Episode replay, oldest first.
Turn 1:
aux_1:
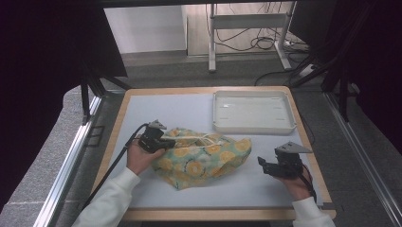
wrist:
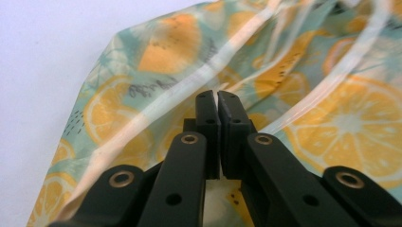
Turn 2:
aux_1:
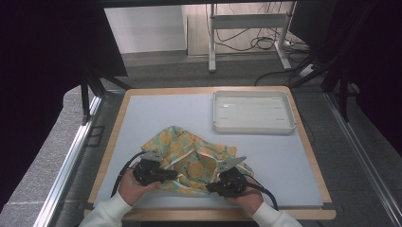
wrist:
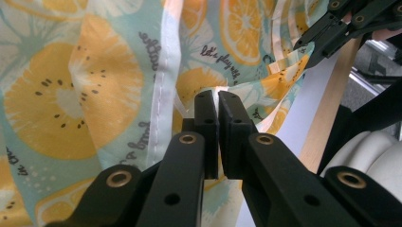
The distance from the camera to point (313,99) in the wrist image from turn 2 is 206 mm.
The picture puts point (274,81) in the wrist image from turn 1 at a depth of 144 mm.
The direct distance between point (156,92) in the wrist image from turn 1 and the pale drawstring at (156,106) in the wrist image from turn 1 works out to 9 mm.
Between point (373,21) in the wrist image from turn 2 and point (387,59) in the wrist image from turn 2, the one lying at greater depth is point (387,59) in the wrist image from turn 2.
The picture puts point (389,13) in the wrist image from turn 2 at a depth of 149 mm.
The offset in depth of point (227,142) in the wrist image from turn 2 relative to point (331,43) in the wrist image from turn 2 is -77 mm.
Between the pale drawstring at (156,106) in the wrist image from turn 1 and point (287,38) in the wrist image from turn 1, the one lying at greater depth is point (287,38) in the wrist image from turn 1.
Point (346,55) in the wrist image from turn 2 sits 248 mm from the camera.
